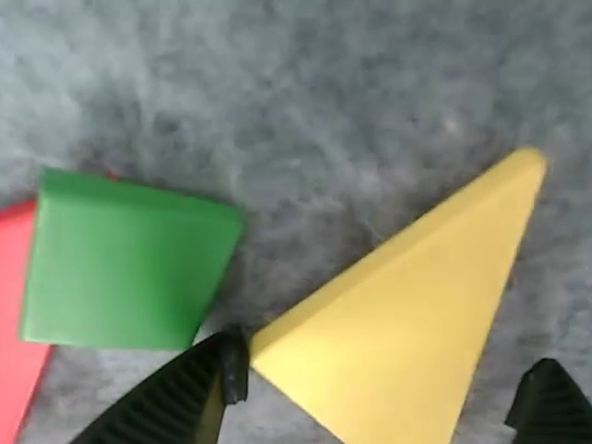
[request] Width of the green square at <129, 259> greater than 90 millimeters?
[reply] nope
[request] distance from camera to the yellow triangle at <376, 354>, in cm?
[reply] 10.6 centimeters
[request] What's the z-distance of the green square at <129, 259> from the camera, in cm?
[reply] 9.4 centimeters
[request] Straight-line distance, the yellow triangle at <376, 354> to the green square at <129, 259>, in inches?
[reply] 2.2 inches
